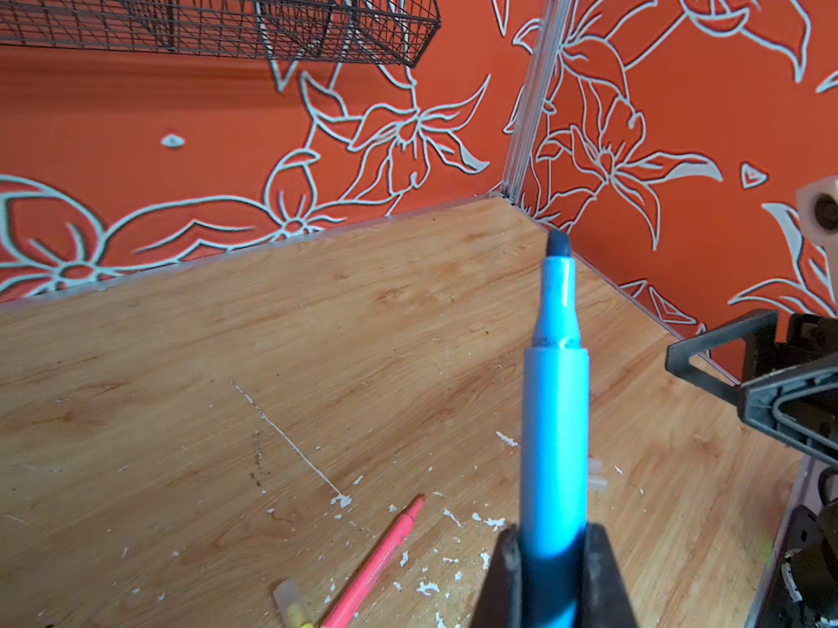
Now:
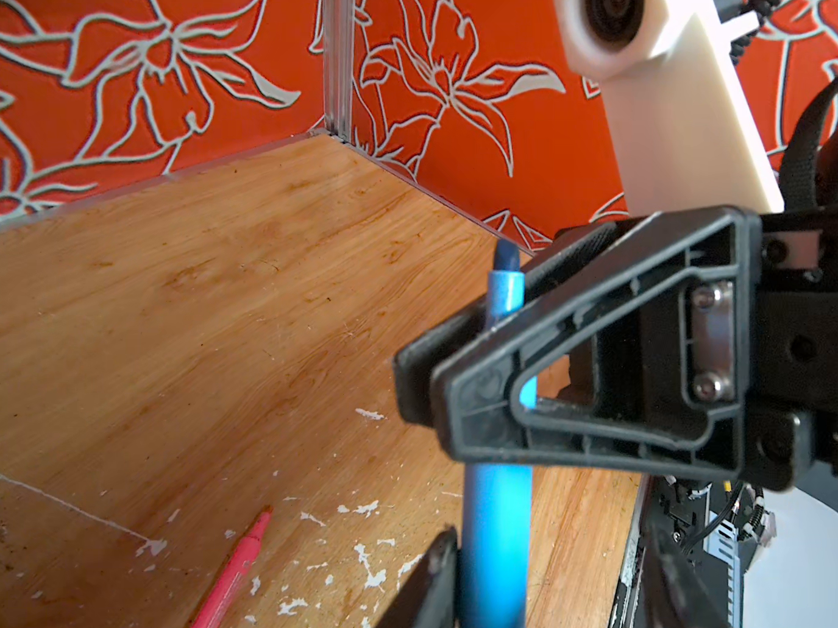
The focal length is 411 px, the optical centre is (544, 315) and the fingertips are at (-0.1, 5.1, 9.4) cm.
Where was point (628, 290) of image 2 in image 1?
out of view
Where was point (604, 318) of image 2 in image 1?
[833, 384]
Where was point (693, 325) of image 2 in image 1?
out of view
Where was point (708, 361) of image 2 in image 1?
out of view
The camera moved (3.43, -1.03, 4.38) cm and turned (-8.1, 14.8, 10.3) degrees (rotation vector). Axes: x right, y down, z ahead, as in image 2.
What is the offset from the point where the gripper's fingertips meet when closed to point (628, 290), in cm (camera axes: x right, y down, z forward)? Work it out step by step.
In image 1: out of view, so can't triangulate
Estimated depth ≈ 9.5 cm
Right of the camera = (x - centre x) × depth / focal length = (628 - 544) × 9.5 / 411 = 1.9 cm
Down from the camera = (y - centre y) × depth / focal length = (290 - 315) × 9.5 / 411 = -0.6 cm
Offset = (right, down, depth) - fingertips = (1.9, -0.6, 9.5) - (-0.1, 5.1, 9.4) = (2.0, -5.7, 0.1) cm
Between the fingers? no
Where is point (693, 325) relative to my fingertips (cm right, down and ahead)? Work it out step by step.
In image 1: out of view, so can't triangulate
Estimated depth ≈ 10.6 cm
Right of the camera = (x - centre x) × depth / focal length = (693 - 544) × 10.6 / 411 = 3.8 cm
Down from the camera = (y - centre y) × depth / focal length = (325 - 315) × 10.6 / 411 = 0.3 cm
Offset = (right, down, depth) - fingertips = (3.8, 0.3, 10.6) - (-0.1, 5.1, 9.4) = (3.9, -4.8, 1.2) cm
Between the fingers? no
